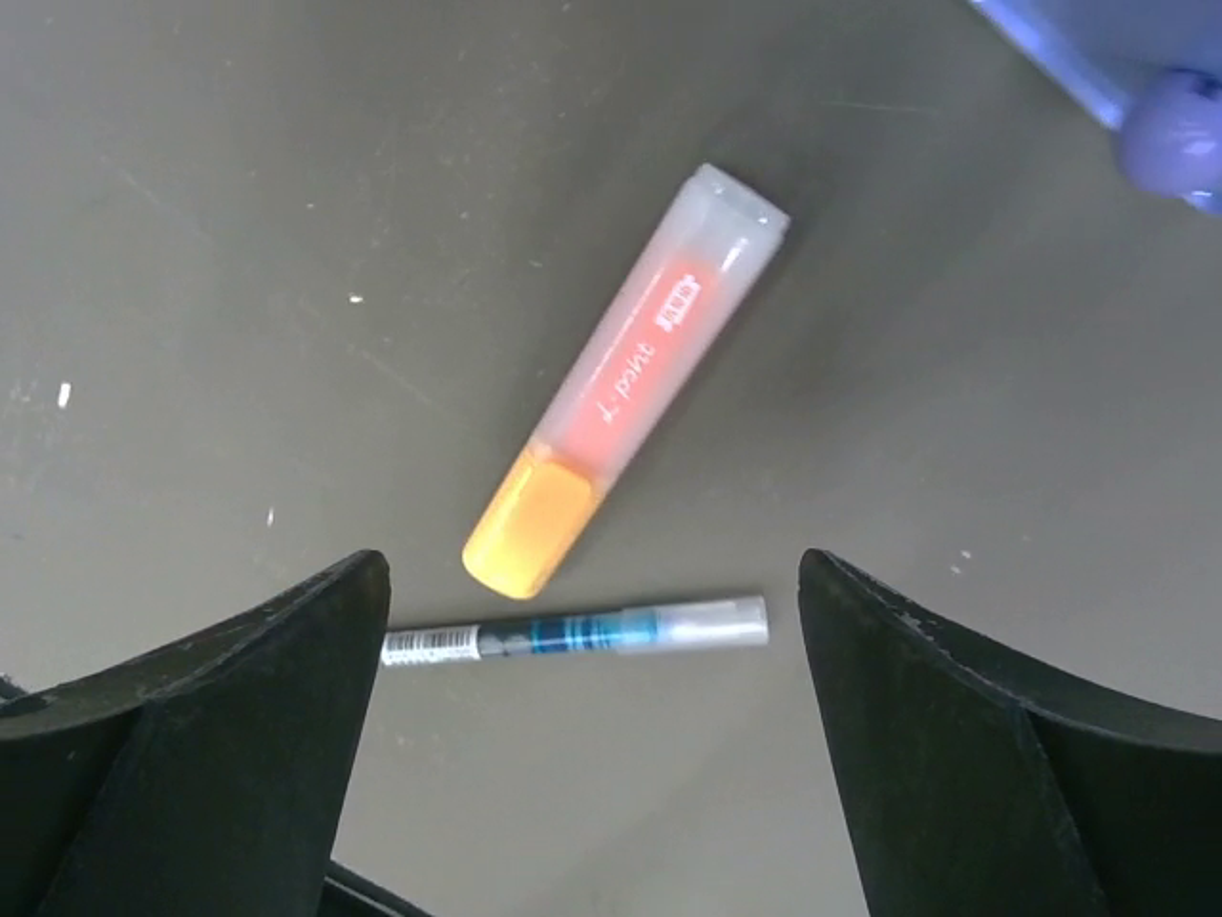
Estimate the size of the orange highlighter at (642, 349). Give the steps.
Real span ~ 11.6 cm
Endpoints: (485, 585), (750, 187)
Span in pixels = sqrt((750 - 485)**2 + (585 - 187)**2) = 478 px
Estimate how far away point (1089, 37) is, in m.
0.14
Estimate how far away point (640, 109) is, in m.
0.16
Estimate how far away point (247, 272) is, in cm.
18.0
